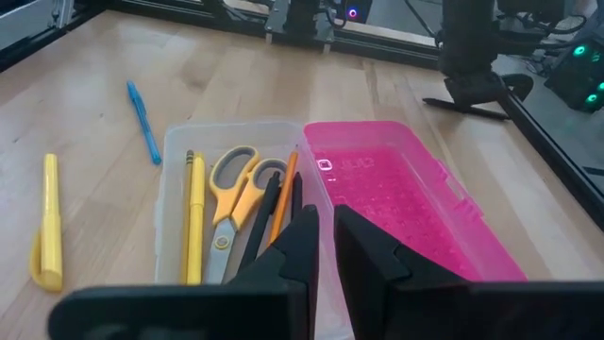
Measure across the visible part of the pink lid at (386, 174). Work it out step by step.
Actual span ~ 20.9 cm
Edge pixels: (304, 128), (497, 237)
Apparent span = sqrt((497 - 304)**2 + (237 - 128)**2) = 222 px
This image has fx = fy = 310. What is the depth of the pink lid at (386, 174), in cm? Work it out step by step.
Depth = focal length * actual span / apparent span = 310 * 20.9 / 222 = 29.2 cm
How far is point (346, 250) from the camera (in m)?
0.091
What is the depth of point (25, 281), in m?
0.206
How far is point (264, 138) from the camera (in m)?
0.326
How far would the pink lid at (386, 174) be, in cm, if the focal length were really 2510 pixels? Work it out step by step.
Depth = focal length * actual span / apparent span = 2510 * 20.9 / 222 = 236.3 cm
